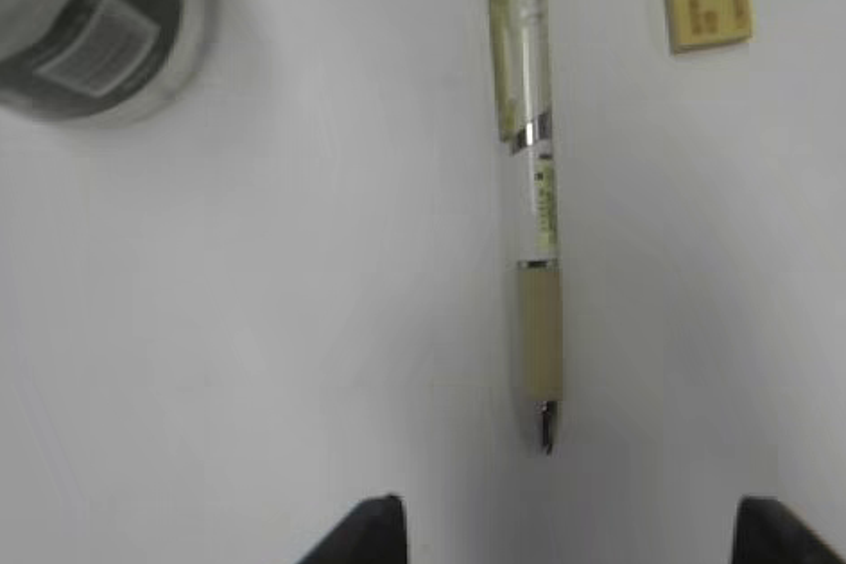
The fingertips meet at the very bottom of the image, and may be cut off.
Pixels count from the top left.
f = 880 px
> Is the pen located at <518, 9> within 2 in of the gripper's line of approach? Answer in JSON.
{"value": false}
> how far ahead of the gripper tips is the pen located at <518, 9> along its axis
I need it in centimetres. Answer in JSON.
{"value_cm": 15}
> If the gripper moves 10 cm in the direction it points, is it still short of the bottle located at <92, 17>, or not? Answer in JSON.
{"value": false}
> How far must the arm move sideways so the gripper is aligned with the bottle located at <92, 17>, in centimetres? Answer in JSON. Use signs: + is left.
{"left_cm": 9}
